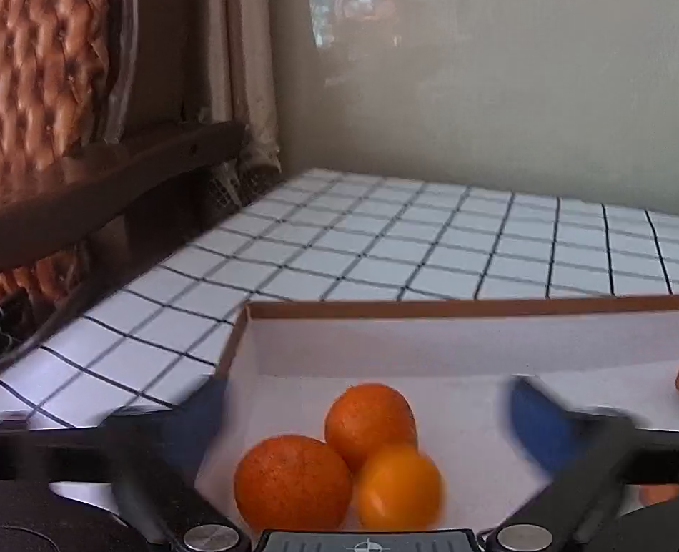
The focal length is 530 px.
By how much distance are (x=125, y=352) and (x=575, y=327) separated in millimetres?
254

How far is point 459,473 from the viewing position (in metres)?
0.213

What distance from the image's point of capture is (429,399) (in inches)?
10.05

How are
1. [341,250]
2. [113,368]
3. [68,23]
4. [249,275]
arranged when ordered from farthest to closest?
[68,23] > [341,250] > [249,275] > [113,368]

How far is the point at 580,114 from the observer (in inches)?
19.89

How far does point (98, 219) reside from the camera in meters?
0.411

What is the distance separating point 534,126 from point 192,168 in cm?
36.1

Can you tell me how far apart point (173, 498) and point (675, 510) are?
0.236ft

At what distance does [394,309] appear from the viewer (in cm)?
25.8

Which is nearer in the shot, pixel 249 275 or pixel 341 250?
pixel 249 275

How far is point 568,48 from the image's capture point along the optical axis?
48.2 centimetres

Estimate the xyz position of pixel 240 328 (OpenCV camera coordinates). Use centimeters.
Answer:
(-4.6, 2.5, 24.7)

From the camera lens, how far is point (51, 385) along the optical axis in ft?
0.891

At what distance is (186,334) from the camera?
1.054 feet

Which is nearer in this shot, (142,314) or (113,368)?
(113,368)

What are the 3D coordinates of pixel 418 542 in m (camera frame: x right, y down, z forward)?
(0.010, 0.034, 0.061)

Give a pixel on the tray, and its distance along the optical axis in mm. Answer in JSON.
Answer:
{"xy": [512, 309], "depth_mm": 254}

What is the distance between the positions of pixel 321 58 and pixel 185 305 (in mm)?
382
